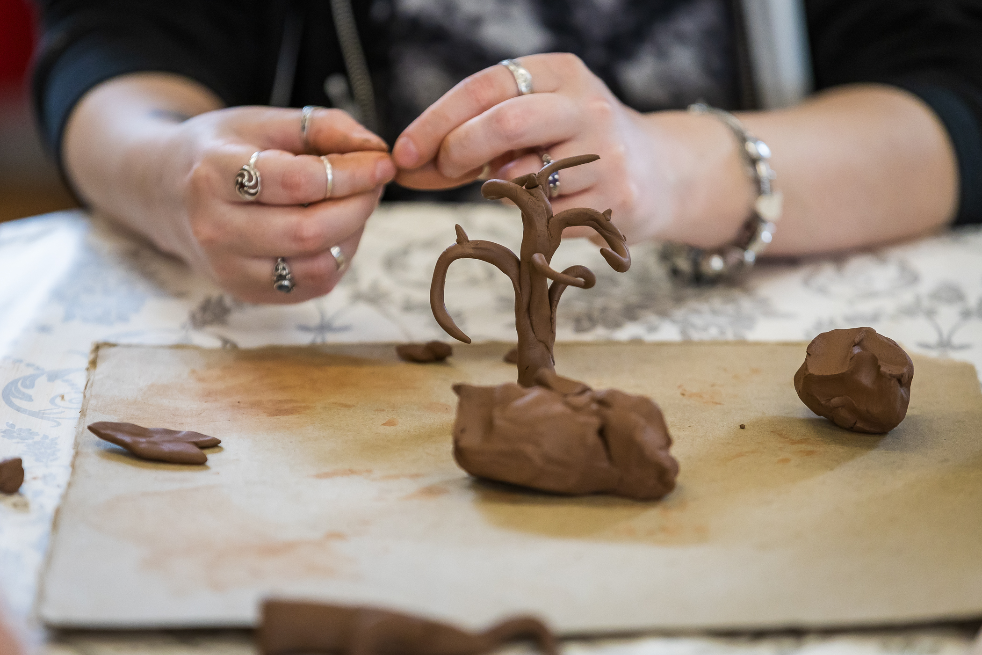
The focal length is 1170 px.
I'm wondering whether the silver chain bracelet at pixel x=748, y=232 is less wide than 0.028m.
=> no
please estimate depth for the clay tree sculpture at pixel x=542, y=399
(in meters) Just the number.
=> 0.477
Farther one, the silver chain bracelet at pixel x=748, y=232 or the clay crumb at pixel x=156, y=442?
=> silver chain bracelet
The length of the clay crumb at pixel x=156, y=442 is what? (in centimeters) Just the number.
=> 5.7
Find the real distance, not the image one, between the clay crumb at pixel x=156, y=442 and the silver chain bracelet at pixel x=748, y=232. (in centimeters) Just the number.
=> 37.8
